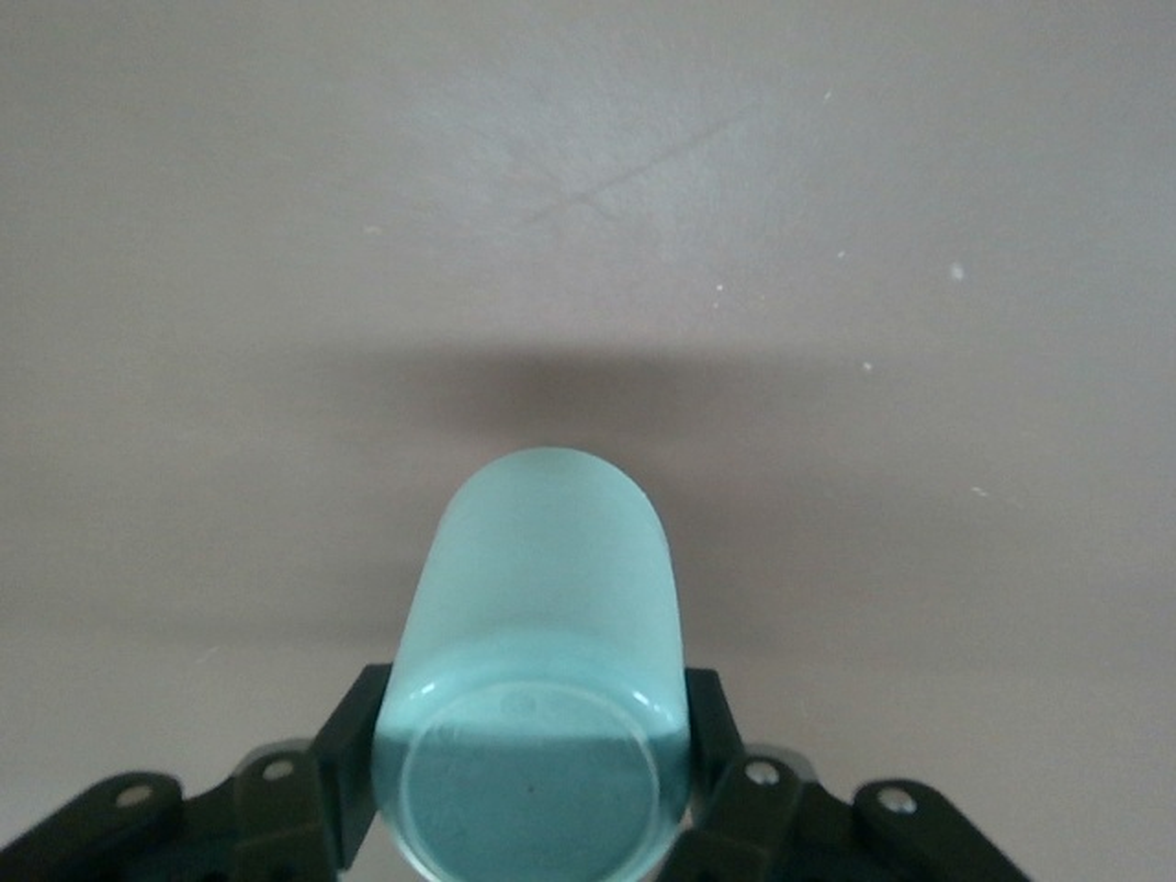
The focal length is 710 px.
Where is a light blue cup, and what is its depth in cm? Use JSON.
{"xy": [533, 745], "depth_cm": 11.9}
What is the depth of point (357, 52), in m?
0.227
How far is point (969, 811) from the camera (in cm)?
29.5
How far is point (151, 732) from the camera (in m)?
0.287
